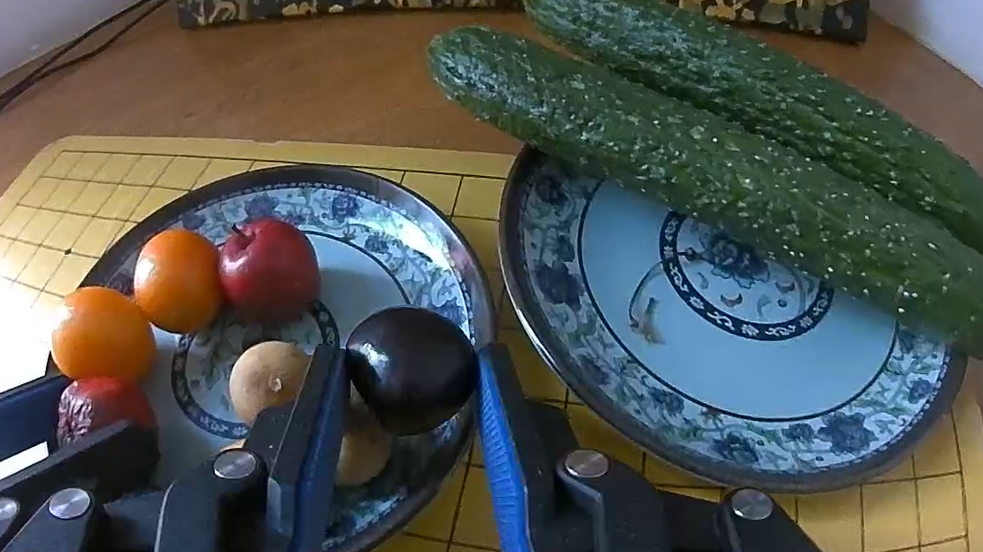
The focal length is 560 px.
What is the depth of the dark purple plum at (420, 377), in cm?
12.1
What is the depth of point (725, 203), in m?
0.137
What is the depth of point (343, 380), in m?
0.111
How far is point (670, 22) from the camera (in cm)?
17.7
